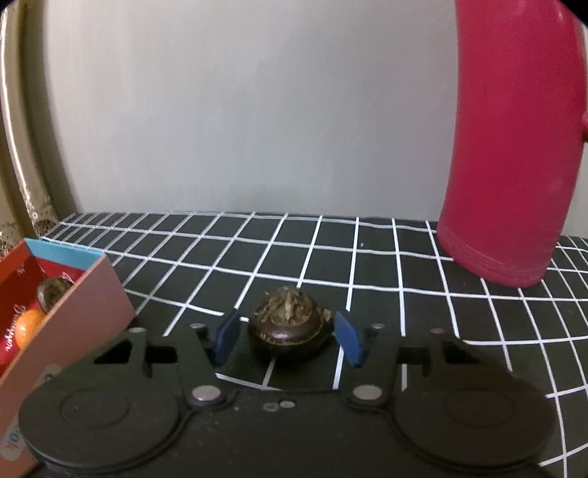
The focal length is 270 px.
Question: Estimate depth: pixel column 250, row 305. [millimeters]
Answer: 189 mm

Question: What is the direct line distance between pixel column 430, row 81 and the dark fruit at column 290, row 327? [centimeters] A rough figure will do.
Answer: 26 cm

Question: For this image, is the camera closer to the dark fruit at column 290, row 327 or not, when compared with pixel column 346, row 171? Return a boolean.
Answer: true

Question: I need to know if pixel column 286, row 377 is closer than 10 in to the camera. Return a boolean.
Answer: true

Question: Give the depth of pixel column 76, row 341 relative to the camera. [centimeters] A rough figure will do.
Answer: 12 cm

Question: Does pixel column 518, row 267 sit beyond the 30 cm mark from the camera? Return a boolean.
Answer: false

